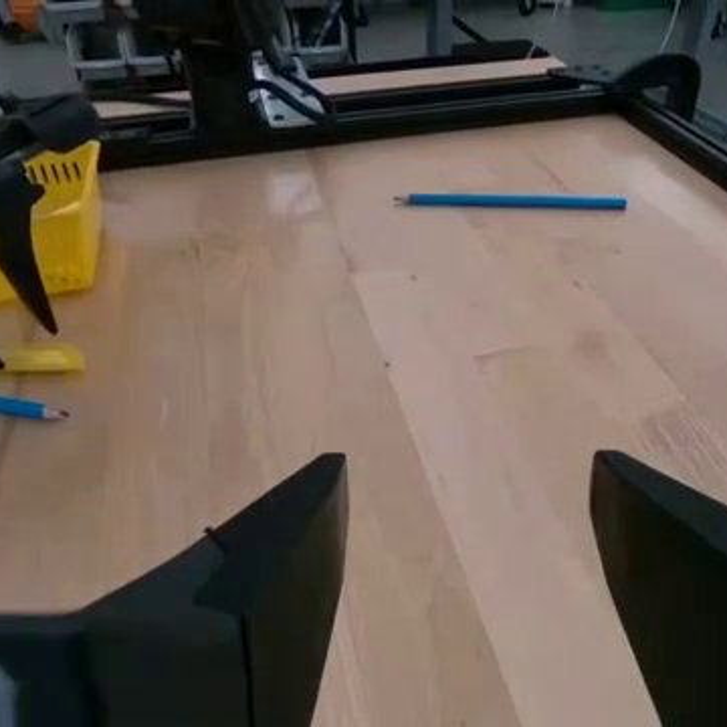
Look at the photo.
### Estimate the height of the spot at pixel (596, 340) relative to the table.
0.0 cm

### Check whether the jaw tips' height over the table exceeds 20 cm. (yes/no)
no

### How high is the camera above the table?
22.8 cm

